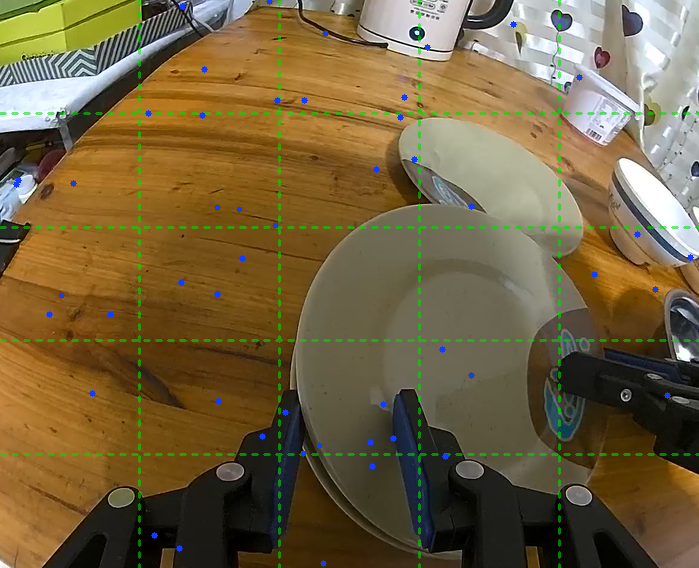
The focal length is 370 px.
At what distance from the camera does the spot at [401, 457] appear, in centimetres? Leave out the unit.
9.8
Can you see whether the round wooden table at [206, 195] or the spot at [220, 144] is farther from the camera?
spot at [220, 144]
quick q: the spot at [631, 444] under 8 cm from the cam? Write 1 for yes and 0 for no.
0
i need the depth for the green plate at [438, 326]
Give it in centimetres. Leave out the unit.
15.2
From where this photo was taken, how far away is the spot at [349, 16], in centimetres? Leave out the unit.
53.3
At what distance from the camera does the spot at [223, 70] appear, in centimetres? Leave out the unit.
30.9
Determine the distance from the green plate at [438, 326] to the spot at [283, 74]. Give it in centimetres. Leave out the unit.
29.8
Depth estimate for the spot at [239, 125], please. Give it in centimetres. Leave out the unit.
25.0
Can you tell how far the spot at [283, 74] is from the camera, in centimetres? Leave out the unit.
31.7
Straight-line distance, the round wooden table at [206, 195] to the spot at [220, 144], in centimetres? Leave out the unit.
5.5
